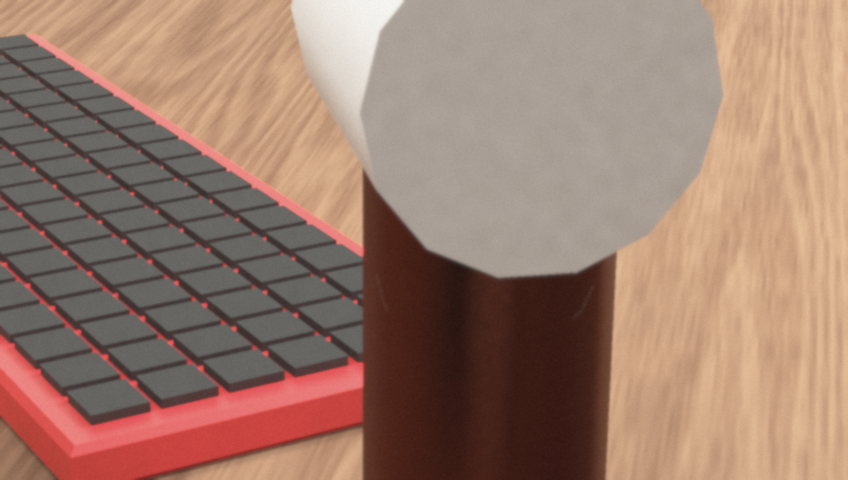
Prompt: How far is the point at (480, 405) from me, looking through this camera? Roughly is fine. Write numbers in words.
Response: thirty-five centimetres

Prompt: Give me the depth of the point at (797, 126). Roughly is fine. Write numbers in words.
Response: seventy-nine centimetres

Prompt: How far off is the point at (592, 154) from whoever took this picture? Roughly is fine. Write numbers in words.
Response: thirty-three centimetres

